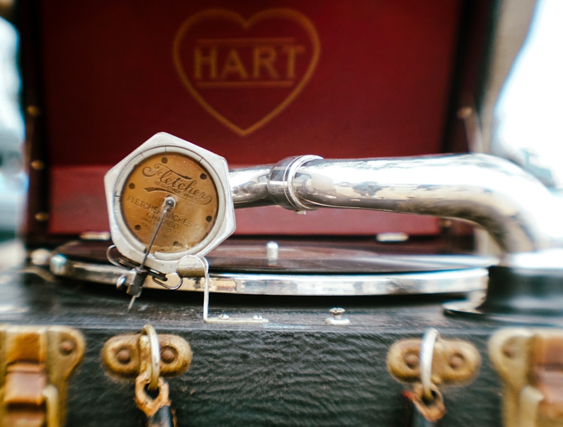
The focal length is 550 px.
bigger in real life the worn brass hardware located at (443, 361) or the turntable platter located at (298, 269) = The turntable platter
